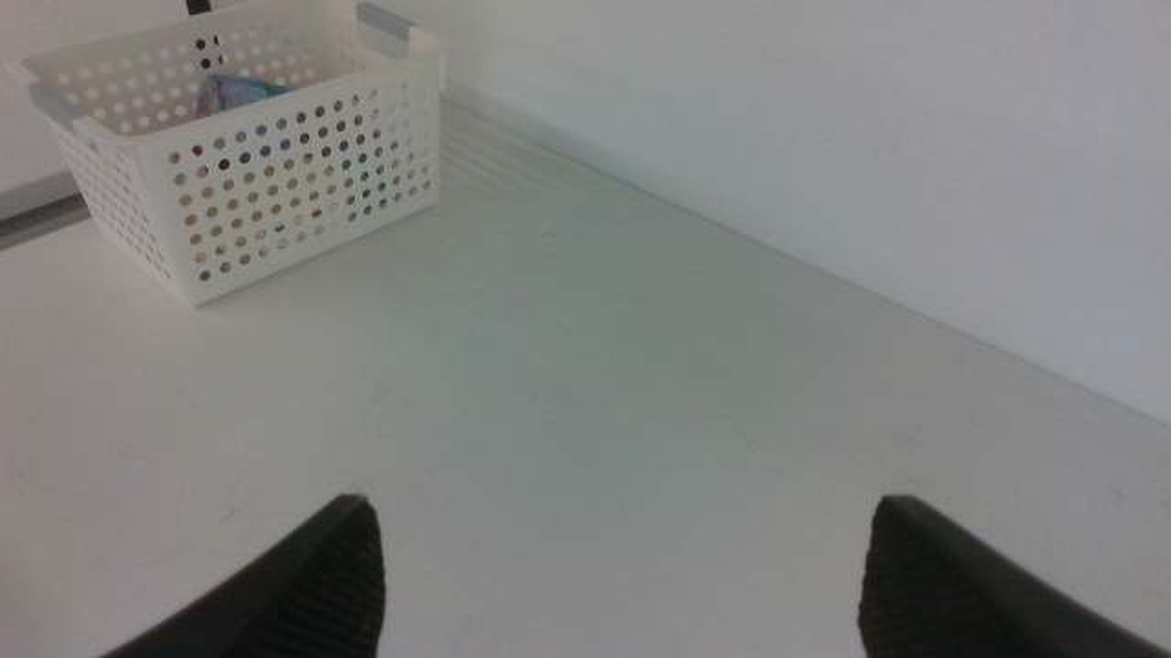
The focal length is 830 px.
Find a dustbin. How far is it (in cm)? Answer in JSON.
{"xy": [257, 165], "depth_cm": 57.3}
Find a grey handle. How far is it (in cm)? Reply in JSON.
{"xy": [396, 28], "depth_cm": 69.2}
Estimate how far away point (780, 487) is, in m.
0.510
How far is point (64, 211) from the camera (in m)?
0.748
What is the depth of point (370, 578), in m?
0.111
